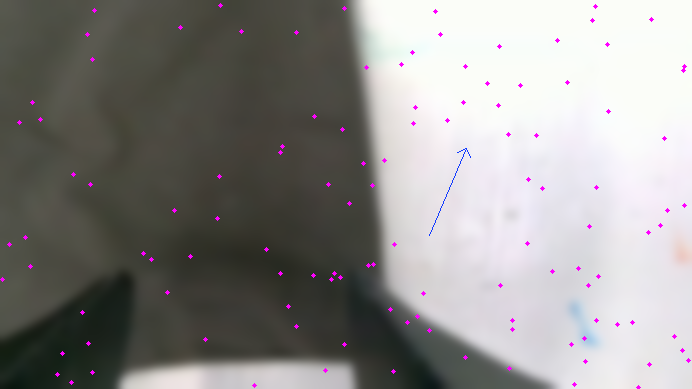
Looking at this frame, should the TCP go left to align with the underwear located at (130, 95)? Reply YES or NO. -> YES
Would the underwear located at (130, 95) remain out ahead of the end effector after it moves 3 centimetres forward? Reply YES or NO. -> YES
